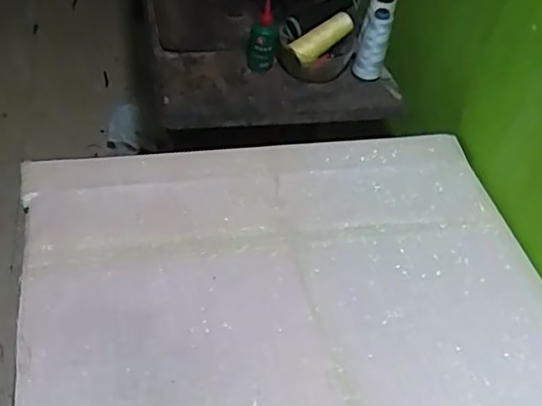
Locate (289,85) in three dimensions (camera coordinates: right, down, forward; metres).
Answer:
(0.029, -0.191, 0.980)

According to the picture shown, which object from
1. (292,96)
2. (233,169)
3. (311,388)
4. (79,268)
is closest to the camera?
(311,388)

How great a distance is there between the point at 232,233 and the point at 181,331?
0.155 meters

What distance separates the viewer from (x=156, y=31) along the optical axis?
1.019 metres

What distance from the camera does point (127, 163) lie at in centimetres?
79.5

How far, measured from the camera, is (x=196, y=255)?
0.729 metres

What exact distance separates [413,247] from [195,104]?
1.229ft

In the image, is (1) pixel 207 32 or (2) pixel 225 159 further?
(1) pixel 207 32

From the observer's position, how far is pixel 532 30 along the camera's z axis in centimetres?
76.2

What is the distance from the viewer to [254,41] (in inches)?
37.70

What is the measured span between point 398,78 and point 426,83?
0.277ft

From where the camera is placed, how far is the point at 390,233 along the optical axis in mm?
779

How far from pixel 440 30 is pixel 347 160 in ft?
1.009

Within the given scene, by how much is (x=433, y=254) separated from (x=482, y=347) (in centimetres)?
12.6

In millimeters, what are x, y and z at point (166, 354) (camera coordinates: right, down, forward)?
(-110, 160, 625)

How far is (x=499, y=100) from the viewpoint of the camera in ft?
2.711

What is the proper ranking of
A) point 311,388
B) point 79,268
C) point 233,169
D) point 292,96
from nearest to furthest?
point 311,388 < point 79,268 < point 233,169 < point 292,96

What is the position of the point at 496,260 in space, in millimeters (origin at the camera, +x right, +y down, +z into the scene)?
(273, 70, 763)

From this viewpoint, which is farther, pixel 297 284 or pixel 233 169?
pixel 233 169

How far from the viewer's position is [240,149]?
84.5cm

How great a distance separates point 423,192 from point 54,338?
0.505 meters

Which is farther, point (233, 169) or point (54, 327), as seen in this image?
point (233, 169)

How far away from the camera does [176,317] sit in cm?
66.0
